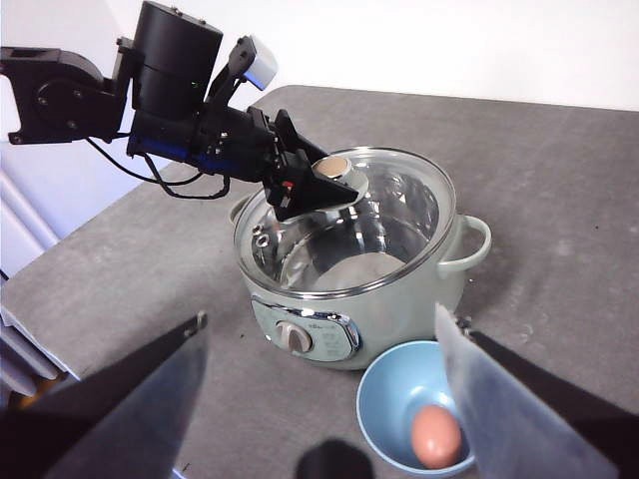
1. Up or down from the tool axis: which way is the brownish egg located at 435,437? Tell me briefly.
Move down.
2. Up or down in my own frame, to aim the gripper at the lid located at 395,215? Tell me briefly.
Move down.
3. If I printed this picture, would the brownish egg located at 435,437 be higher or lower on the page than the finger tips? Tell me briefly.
In the picture, the brownish egg located at 435,437 appears lower than the finger tips.
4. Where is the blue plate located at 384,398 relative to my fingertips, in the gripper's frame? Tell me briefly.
Shift 0.055m to the right, 0.224m down and 0.227m forward.
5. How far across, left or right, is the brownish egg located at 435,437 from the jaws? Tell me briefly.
It's 0.091m to the right.
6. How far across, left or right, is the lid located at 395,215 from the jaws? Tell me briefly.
It's 0.082m to the right.
